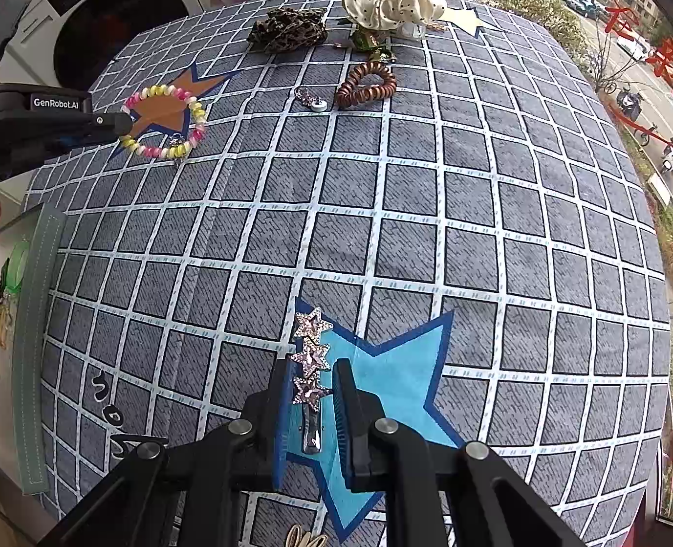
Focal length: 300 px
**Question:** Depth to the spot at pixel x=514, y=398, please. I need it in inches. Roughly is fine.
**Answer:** 5 in.

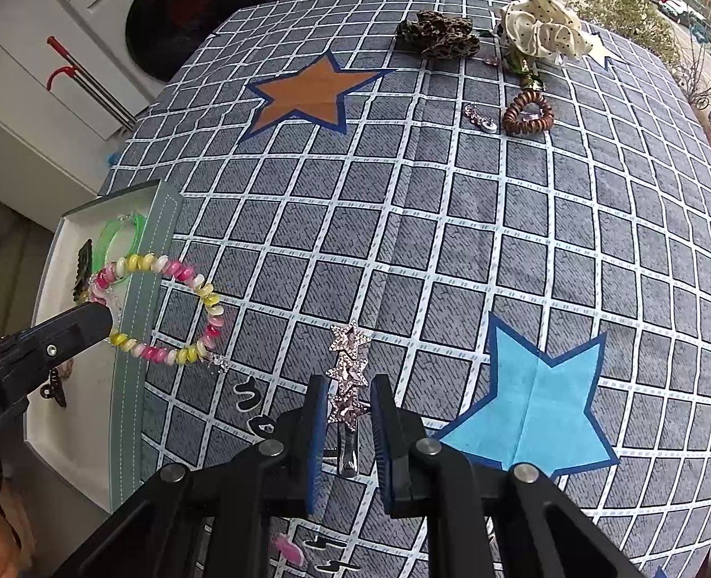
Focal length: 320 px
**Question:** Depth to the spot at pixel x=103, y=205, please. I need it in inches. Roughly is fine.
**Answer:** 11 in.

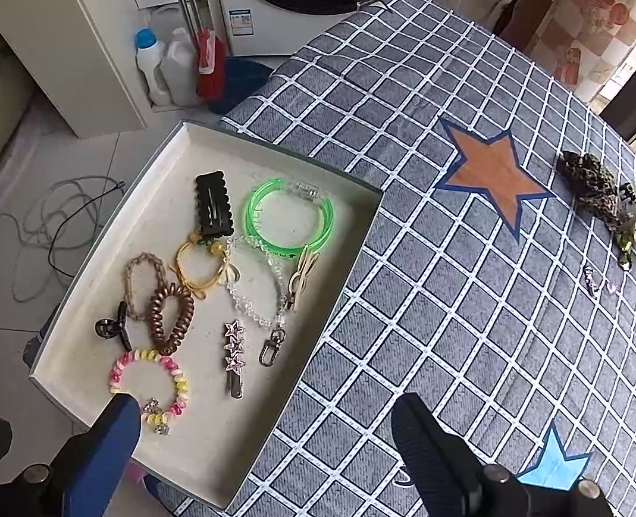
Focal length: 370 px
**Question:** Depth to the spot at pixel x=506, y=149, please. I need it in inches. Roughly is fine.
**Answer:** 15 in.

